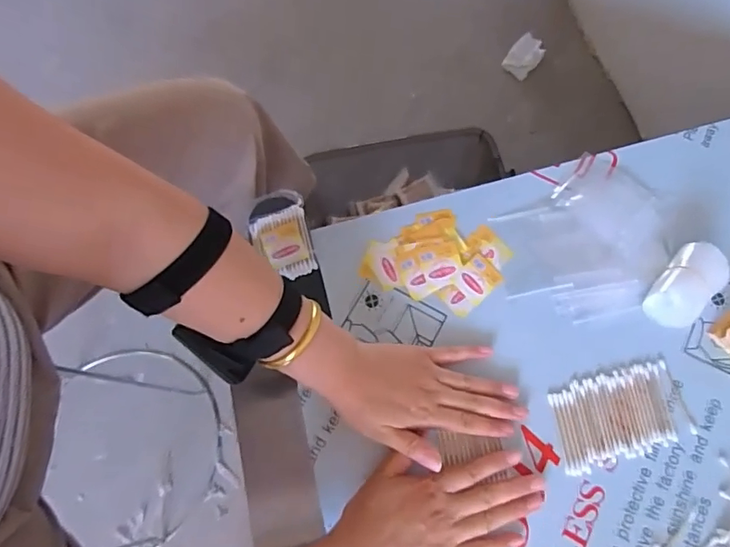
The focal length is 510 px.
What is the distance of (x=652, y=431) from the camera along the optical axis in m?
0.446

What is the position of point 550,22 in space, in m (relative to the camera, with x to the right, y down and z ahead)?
(0.445, -0.602, 1.152)

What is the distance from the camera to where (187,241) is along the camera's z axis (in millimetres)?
346

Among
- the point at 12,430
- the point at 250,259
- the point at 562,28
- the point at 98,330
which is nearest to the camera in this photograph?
the point at 250,259

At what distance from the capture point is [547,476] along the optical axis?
17.64 inches

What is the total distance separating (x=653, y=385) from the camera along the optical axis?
0.458m

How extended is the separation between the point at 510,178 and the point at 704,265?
215 millimetres

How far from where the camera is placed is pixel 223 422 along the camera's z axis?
954 millimetres

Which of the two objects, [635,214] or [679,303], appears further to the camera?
[635,214]

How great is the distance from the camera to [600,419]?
1.493ft

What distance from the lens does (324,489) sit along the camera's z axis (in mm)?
494

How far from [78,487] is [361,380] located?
73.5 cm

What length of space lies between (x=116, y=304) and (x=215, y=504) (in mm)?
420

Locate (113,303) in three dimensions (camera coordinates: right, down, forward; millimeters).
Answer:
(-469, 56, 1051)

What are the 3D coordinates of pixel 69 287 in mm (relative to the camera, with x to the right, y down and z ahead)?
(-312, 14, 601)

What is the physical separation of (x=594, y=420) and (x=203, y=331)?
1.152ft

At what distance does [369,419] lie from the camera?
0.445 m

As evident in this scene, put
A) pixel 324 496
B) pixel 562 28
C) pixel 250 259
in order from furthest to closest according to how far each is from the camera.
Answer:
pixel 562 28, pixel 324 496, pixel 250 259

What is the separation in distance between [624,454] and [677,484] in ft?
0.174

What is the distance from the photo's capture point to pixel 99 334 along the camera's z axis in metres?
1.039

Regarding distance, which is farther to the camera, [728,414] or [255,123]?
[255,123]

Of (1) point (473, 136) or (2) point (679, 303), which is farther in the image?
(1) point (473, 136)

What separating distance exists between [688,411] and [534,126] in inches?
30.03
